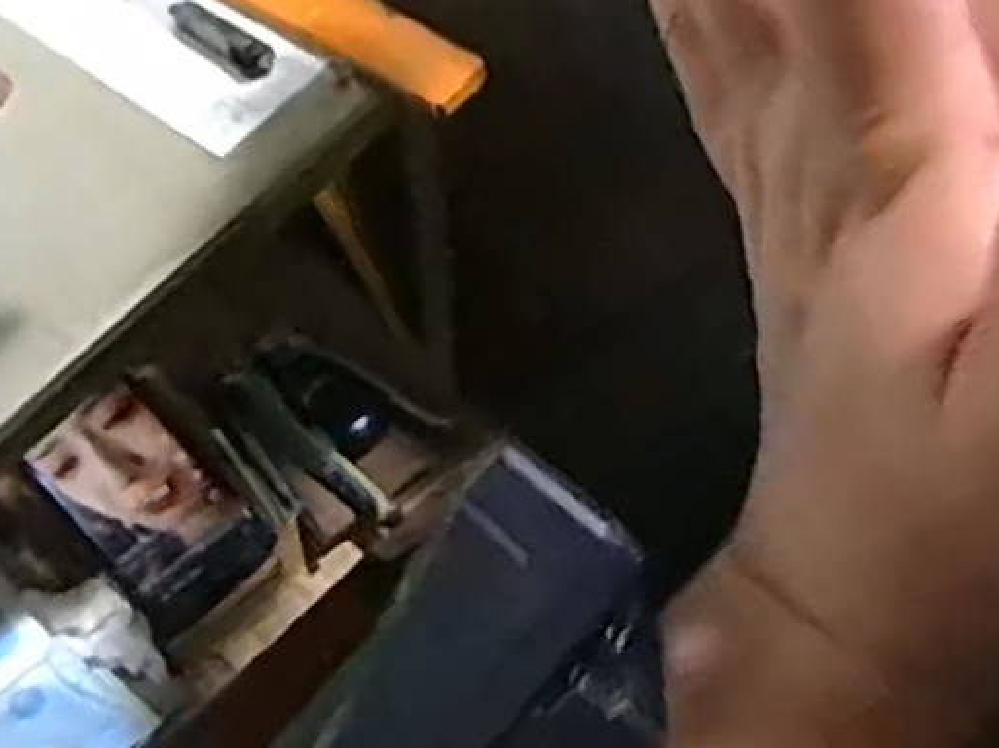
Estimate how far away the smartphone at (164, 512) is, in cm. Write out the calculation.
Edges: (68, 416), (222, 600)
True size parallel to the image plane ≈ 12.4 cm
Apparent size = √((222 - 68)² + (600 - 416)²) = 240 px
Focal length ≈ 1220 px
Distance from the camera = focal length · true size / apparent size = 1220 · 12.4 / 240 = 63.0 cm
